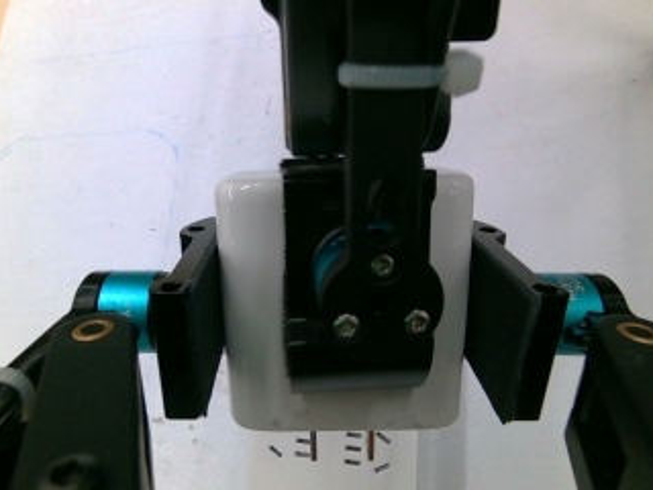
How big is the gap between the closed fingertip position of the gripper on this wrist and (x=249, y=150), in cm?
20.5

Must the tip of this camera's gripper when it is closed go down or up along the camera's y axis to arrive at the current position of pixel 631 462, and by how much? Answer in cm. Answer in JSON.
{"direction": "down", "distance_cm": 1.9}

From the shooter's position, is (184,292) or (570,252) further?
(570,252)

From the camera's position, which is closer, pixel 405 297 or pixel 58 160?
pixel 405 297

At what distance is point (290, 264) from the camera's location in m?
0.08

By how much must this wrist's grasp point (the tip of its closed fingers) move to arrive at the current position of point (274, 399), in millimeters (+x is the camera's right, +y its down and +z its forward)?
(-13, 24, -23)

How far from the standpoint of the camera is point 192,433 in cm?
26.3

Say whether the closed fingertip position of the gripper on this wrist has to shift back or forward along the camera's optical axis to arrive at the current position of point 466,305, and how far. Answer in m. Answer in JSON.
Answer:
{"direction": "back", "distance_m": 0.025}

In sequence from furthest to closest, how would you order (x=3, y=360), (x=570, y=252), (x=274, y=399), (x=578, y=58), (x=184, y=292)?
(x=3, y=360) → (x=578, y=58) → (x=570, y=252) → (x=274, y=399) → (x=184, y=292)

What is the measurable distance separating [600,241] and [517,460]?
0.12 metres

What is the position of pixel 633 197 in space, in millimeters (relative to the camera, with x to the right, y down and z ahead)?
(164, -26, 248)

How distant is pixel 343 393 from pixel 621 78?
269mm

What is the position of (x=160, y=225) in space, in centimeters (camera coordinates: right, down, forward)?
(-11.5, -1.3, 29.9)

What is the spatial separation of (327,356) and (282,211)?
28 mm

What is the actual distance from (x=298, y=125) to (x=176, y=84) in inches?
11.23

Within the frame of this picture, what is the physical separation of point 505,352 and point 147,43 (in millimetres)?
356

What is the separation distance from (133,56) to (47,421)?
353mm

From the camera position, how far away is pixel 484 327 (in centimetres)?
8.5

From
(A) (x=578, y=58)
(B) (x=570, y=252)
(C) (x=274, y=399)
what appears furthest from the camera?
(A) (x=578, y=58)

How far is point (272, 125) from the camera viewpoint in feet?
0.98

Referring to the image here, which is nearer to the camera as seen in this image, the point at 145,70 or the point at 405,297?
the point at 405,297

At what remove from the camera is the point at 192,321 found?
71 millimetres

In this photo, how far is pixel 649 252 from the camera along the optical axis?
24.0cm

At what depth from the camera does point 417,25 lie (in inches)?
2.74

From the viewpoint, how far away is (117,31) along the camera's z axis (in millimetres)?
345

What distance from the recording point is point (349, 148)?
72mm

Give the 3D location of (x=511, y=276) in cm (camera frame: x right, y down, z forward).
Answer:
(3.1, 0.5, 7.7)
